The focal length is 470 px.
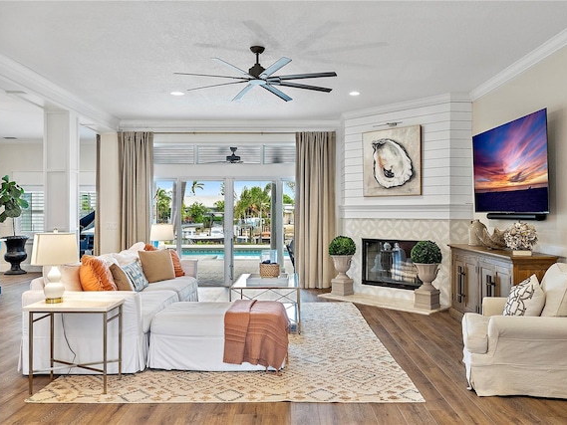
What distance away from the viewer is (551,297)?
327 centimetres

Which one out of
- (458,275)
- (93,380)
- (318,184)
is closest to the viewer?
(93,380)

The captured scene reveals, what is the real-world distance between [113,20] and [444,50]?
2.99 m

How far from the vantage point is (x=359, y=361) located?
3915 millimetres

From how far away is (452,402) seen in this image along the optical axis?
121 inches

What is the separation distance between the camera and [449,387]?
11.0ft

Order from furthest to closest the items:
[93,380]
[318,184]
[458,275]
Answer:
[318,184]
[458,275]
[93,380]

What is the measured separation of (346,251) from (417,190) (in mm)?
1338

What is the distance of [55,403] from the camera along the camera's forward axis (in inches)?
123

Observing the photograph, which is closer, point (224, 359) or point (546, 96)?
point (224, 359)

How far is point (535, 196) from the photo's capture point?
4.40 meters

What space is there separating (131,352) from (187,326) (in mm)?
464

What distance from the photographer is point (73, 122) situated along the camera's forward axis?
20.3ft

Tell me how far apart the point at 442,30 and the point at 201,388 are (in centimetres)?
346

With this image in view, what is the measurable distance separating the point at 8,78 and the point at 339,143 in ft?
15.6

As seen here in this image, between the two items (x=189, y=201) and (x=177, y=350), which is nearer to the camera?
(x=177, y=350)

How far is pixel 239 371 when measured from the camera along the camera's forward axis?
3.67 meters

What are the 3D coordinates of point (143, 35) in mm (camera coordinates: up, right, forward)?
(1544, -1214, 4101)

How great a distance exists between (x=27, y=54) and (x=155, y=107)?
2.38m

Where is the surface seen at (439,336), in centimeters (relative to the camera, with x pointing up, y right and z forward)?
(-126, 158, 471)

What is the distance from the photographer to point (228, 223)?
807cm

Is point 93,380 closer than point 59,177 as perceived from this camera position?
Yes

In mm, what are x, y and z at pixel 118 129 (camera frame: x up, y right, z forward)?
(1369, -2736, 7805)
